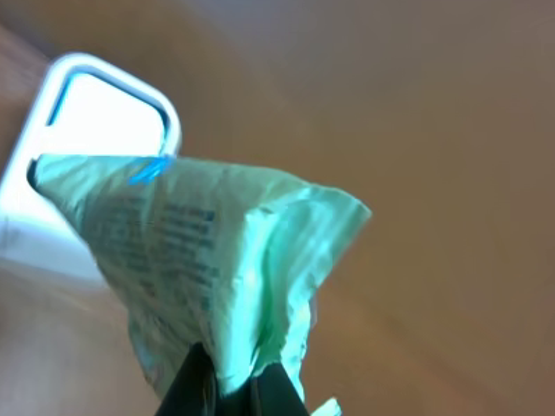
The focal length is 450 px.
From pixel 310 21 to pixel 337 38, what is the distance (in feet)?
0.066

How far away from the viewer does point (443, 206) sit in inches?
14.97

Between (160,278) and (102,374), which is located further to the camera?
(102,374)

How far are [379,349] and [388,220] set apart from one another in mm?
161

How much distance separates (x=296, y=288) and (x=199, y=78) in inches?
11.28

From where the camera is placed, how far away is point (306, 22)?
0.944ft

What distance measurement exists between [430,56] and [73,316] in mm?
284

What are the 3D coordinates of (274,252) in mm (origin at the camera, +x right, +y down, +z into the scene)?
(-1, 9, 88)

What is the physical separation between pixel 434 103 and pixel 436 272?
0.196 meters

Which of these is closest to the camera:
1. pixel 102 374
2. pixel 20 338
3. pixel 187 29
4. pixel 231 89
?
pixel 20 338

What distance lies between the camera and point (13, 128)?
0.992ft

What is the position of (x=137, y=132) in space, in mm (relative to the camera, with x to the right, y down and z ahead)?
(-87, -47, 273)

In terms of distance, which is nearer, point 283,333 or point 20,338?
point 283,333

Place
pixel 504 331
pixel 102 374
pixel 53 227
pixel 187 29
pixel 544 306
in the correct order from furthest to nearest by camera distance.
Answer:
pixel 504 331
pixel 544 306
pixel 187 29
pixel 102 374
pixel 53 227

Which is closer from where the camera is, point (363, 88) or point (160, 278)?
point (160, 278)

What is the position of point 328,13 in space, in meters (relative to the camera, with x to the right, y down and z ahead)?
(0.031, -0.120, 0.280)

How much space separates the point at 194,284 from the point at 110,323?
0.821 feet

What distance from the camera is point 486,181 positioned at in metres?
0.349

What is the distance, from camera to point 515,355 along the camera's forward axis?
52.1cm

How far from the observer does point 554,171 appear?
1.074 ft

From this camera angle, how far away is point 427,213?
391 millimetres

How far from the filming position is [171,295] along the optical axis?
0.094m

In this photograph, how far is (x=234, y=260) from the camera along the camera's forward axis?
0.267 feet
